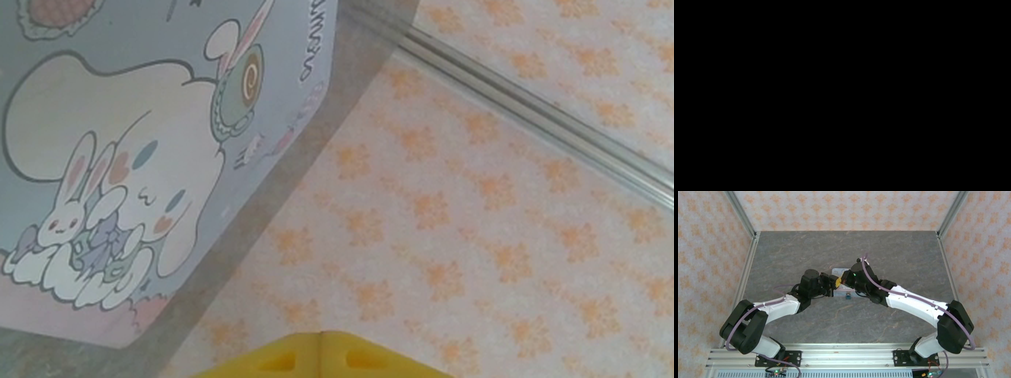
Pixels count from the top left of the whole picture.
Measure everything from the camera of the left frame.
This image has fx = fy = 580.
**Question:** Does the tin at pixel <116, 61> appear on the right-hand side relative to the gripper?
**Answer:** Nope

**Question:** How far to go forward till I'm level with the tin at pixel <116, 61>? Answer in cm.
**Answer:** About 2.7 centimeters, forward only.

